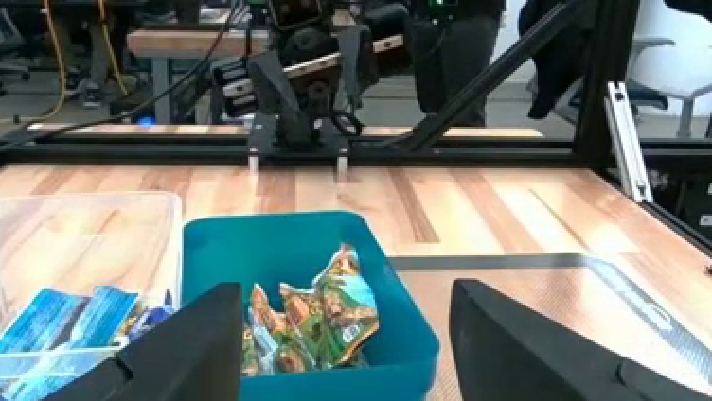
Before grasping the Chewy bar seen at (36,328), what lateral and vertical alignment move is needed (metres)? 0.170 metres left, 0.143 metres down
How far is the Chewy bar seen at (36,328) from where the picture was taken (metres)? roughly 0.373 metres
